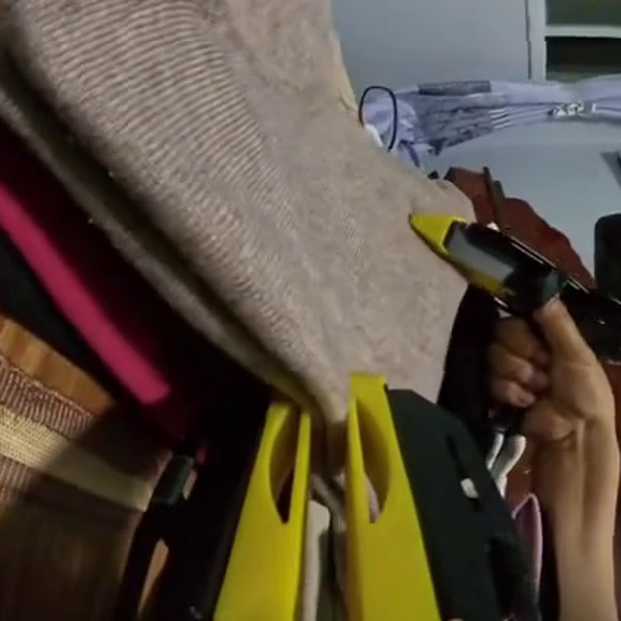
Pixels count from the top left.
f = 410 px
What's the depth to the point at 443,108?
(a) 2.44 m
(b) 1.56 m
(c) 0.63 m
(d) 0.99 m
(b)
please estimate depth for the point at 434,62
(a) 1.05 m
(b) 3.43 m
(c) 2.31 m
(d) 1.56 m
(d)
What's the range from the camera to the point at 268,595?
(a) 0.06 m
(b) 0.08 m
(a)
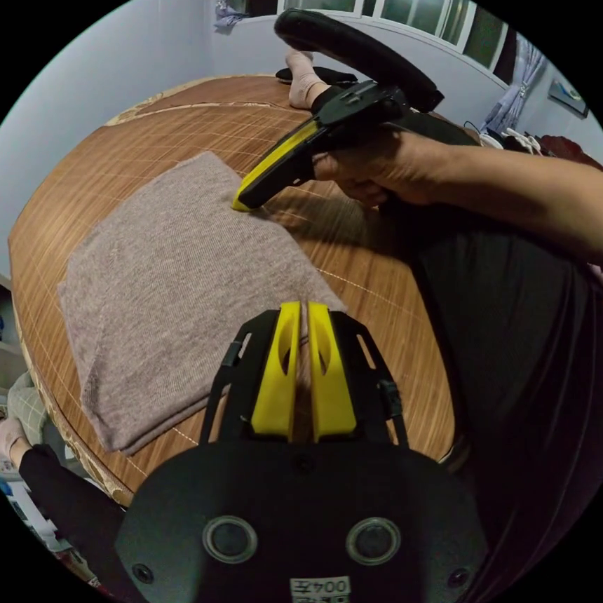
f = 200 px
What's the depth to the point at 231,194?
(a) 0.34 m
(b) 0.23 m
(b)
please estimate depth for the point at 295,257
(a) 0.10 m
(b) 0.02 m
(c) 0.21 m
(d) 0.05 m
(c)
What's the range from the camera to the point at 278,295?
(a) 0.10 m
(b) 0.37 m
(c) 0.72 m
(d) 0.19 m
(d)
